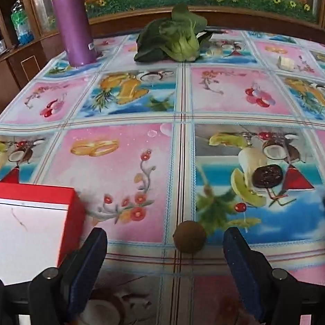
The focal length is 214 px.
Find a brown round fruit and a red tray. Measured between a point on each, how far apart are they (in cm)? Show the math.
Brown round fruit: at (189, 242), depth ≈ 12.9 cm
Red tray: at (71, 206), depth ≈ 13.6 cm
Gap in the image plane ≈ 8.2 cm
Depth gap = 13.6 - 12.9 = 0.7 cm
Distance = sqrt(gap in the image plane^2 + depth gap^2) = sqrt(8.2^2 + 0.7^2) = 8.2 cm
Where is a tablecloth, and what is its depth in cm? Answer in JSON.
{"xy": [114, 164], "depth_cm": 19.3}
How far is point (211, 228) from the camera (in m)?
0.15
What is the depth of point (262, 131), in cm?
20.3
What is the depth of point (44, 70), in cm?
35.9
